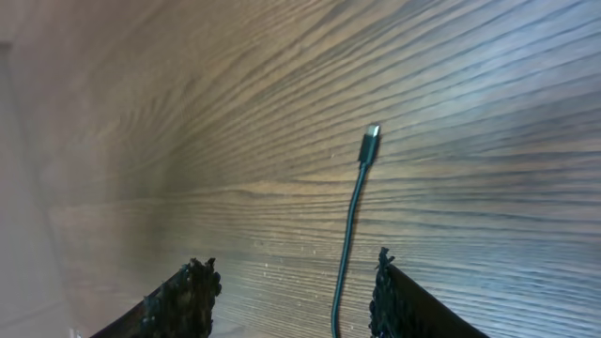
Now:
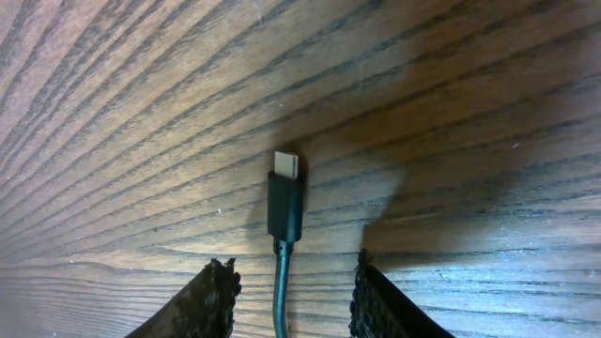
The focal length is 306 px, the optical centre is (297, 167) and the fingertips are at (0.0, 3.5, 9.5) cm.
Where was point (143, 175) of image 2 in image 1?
[297, 135]
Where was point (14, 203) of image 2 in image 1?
[208, 150]
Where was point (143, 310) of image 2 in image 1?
[259, 225]
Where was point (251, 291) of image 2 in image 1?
[335, 204]
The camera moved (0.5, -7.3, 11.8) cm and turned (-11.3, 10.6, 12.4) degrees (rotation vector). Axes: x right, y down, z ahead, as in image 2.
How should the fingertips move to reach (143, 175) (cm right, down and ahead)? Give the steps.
In image 1: (297, 135)
Lens distortion: small
Without the rotation = (297, 135) rotated by (11.3, -10.6, -12.4) degrees = (225, 78)
Disparity in y = 78 − 175 = -97 px
Pixels from centre = 78 − 167 = -89 px
Depth = (focal length × move down − pixels from centre × move ahead) / disparity = (306 × (-7.3) − (-89) × 11.8) / (-97) = (-2233.8 − (-1050.2)) / (-97) = -1183.6 / (-97) = 12.2 cm
Right of the camera = (x − centre x) × depth / focal length = (143 − 297) × 12.2 / 306 = -6.1 cm
Down from the camera = (y − centre y) × depth / focal length = (175 − 167) × 12.2 / 306 = 0.3 cm
Offset = (right, down, depth) − fingertips = (-6.1, 0.3, 12.2) − (0.0, 3.5, 9.5) = (-6.1, -3.2, 2.7) cm
If I closed now, would that point be between the fingertips? no
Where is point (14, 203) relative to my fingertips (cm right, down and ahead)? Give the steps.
In image 1: (208, 150)
Lens distortion: small
Without the rotation = (208, 150) rotated by (11.3, -10.6, -12.4) degrees = (131, 113)
Disparity in x = 131 − 14 = 117 px
Pixels from centre = 131 − 297 = -166 px
Depth = (focal length × move right − pixels from centre × move ahead) / disparity = (306 × 0.5 − (-166) × 11.8) / 117 = (153 − (-1958.8)) / 117 = 2111.8 / 117 = 18.0 cm
Right of the camera ≈ -16.9 cm
Down from the camera ≈ 2.1 cm
Offset = (right, down, depth) − fingertips = (-16.9, 2.1, 18.0) − (0.0, 3.5, 9.5) = (-16.9, -1.4, 8.5) cm
If I closed now, would that point be between the fingertips? no
